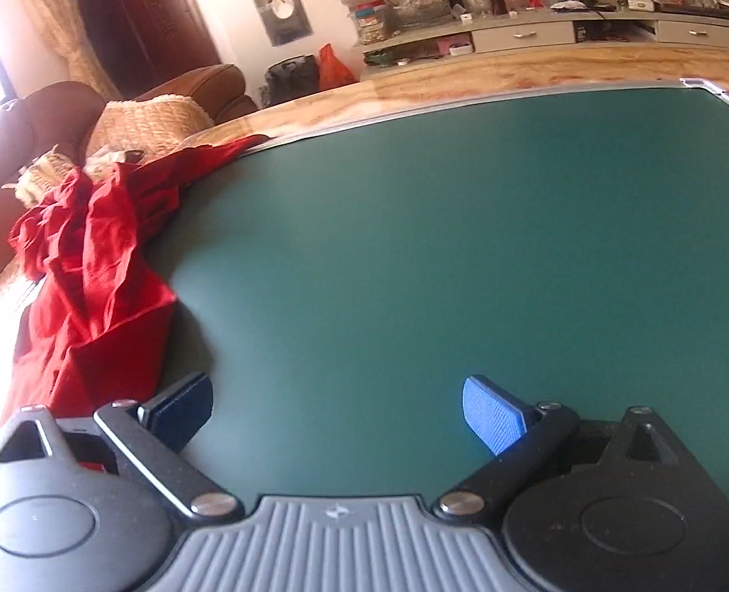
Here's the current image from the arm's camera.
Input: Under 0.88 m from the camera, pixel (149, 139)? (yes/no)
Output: No.
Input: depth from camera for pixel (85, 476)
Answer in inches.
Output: I'd estimate 2.2 in.
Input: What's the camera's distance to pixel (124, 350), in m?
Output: Maybe 0.280 m.
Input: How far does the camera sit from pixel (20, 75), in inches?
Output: Maybe 61.6 in.
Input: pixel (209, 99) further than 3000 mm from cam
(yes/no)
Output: No.
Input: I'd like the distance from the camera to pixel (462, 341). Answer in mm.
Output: Maybe 244 mm.
